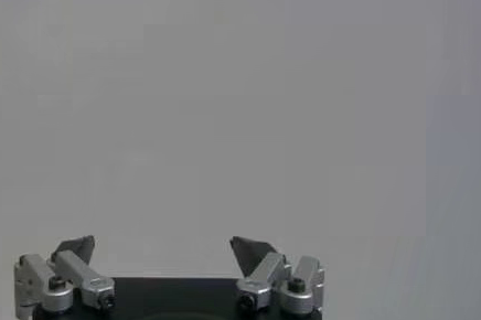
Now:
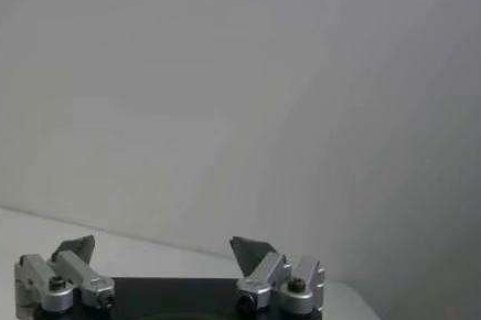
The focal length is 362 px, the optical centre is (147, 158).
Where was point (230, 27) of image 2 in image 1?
[369, 227]
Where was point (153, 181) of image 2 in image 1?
out of view
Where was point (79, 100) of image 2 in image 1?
hidden
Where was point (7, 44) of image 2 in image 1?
[94, 211]
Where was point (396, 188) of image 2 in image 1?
out of view
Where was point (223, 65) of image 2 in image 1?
[359, 277]
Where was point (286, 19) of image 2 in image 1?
[465, 227]
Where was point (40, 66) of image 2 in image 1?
[125, 240]
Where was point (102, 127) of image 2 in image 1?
out of view
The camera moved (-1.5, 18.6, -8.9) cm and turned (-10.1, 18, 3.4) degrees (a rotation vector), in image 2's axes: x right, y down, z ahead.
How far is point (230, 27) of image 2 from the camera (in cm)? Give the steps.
Match in image 1: (369, 227)
Lens distortion: small
Corrected for the turn = (369, 227) rotated by (10.1, -18, -3.4) degrees = (233, 149)
Parallax in y = 149 - 27 = 122 px
Pixels from centre = 149 - 158 = -9 px
Depth = (focal length * move down - pixels from centre * move ahead) / parallax = (362 * 18.6 - (-9) * (-8.9)) / 122 = (6733.2 - 80.1) / 122 = 6653.1 / 122 = 54.5 cm
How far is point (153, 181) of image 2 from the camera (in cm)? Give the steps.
Match in image 1: out of view, so can't triangulate
Depth ≈ 59.7 cm
